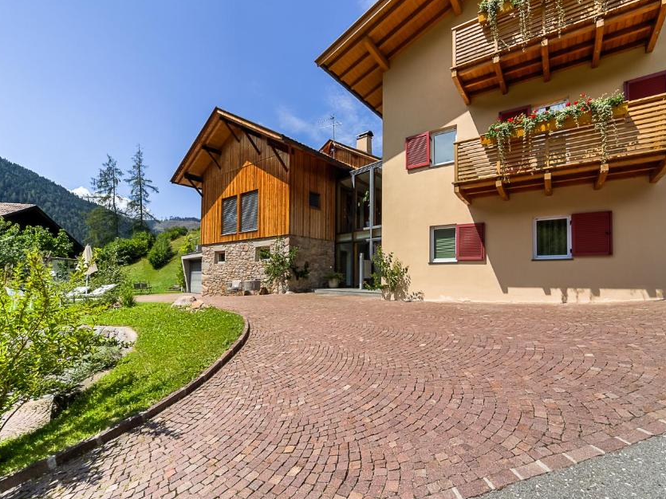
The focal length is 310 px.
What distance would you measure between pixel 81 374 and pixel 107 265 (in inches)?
473

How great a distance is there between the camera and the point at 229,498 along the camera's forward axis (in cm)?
271

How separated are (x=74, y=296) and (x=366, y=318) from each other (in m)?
5.82

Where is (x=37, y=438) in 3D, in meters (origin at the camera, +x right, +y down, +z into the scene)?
(-3.74, 2.40, 4.44)

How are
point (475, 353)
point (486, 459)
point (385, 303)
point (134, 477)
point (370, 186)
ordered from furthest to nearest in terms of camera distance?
point (370, 186)
point (385, 303)
point (475, 353)
point (134, 477)
point (486, 459)

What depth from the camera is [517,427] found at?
293cm

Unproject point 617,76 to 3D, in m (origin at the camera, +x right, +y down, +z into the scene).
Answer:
(8.03, -4.87, 7.88)

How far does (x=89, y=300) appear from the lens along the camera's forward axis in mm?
4971

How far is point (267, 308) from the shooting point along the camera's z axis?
1114cm

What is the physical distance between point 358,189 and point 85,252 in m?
14.1

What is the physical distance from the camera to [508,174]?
831cm

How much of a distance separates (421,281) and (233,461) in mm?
8948

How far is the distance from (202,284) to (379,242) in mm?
12065

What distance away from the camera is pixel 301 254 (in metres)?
17.1

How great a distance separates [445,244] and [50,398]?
1039cm

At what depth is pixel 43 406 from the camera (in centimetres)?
574

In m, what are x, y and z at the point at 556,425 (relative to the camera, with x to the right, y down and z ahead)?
(2.19, 1.71, 2.87)

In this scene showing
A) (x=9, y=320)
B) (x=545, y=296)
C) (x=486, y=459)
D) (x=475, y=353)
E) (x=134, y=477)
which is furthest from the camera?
(x=545, y=296)

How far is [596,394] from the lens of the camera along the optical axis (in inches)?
128

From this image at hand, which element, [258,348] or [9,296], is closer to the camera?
[9,296]

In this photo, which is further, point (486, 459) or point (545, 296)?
point (545, 296)

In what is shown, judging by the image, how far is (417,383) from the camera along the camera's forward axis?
13.5ft

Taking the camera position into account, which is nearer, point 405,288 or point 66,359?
point 66,359
